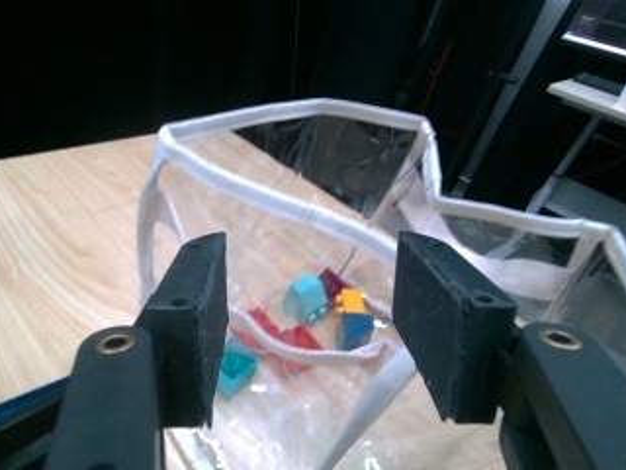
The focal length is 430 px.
What's the distance to pixel [96, 222] from the camera position, in millimetres? Just the number. Answer: 453
What's the distance to pixel [77, 198] from the camera position, in millimetres? Just the number. Answer: 477
What's the distance to pixel [343, 167] from the camera position, in millimetres? Just the number. Answer: 351
What's the distance to pixel [357, 36] from the camera position, in millimetres? Just the number. Answer: 1525
What's the distance to pixel [237, 237] from the camera position, in millimetres? Just the number. Answer: 223
